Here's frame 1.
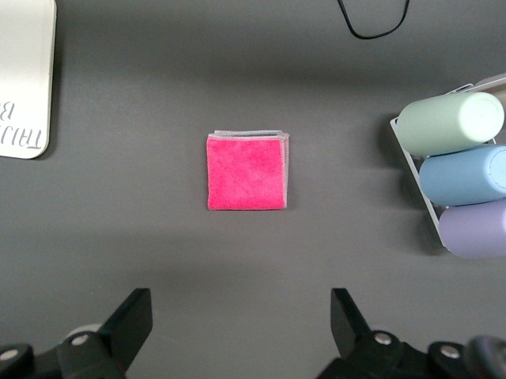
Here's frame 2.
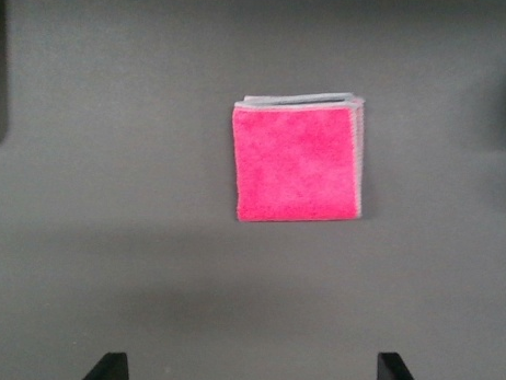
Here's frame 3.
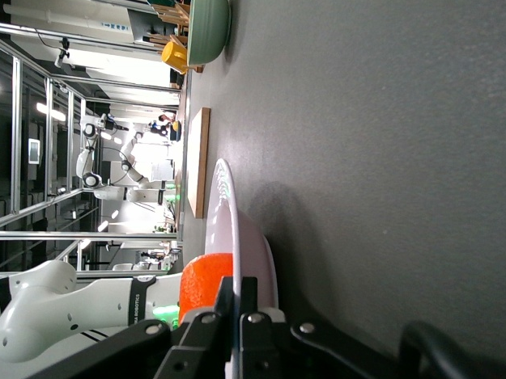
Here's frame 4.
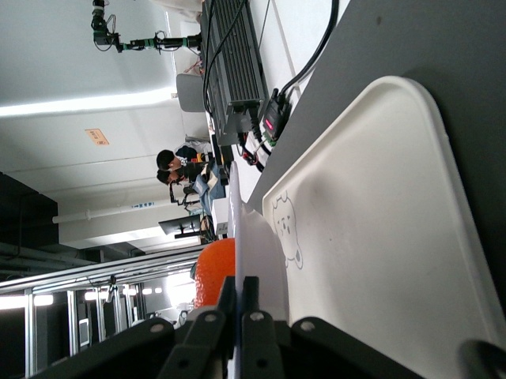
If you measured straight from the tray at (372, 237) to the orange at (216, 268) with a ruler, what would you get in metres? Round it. 0.11m
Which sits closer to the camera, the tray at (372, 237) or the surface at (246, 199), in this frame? The tray at (372, 237)
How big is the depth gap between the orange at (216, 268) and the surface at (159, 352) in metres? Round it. 0.08m
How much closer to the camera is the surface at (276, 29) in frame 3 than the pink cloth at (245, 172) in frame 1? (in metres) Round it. 0.22m
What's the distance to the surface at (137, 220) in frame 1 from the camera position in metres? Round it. 0.49m
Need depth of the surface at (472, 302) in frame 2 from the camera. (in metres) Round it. 0.42m
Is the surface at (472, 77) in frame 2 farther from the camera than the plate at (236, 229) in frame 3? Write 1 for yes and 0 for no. 1
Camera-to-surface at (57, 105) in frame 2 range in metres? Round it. 0.45m
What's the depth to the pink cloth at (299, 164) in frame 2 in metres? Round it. 0.41m
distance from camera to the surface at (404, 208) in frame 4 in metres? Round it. 0.17m
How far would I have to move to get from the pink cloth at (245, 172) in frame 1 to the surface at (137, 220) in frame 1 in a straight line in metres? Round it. 0.19m
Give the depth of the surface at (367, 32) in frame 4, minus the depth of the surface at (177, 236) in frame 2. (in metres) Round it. -0.27m
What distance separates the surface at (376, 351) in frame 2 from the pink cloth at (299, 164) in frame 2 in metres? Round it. 0.22m
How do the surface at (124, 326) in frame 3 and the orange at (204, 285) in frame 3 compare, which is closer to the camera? The orange at (204, 285) in frame 3
